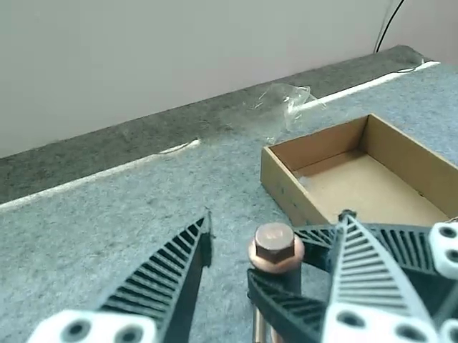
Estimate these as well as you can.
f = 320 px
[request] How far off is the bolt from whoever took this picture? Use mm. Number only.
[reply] 117
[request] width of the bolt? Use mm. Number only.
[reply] 14
